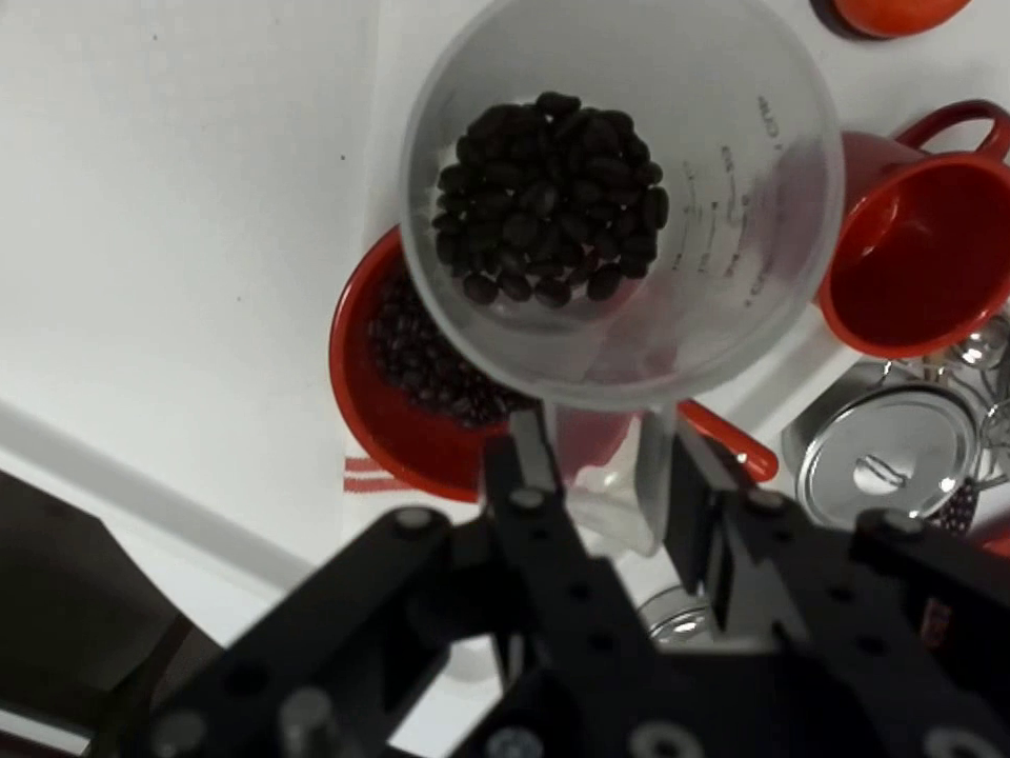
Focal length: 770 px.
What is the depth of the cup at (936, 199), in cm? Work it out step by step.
True span ≈ 12.2 cm
Endpoints: (910, 357), (952, 104)
Span in the image = √((952 − 910)² + (357 − 104)²) = 256 px
Depth = focal length × true span / span in the image = 770 × 12.2 / 256 = 36.7 cm
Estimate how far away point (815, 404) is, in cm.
44.3
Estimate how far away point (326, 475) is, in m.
0.461
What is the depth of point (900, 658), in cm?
8.6
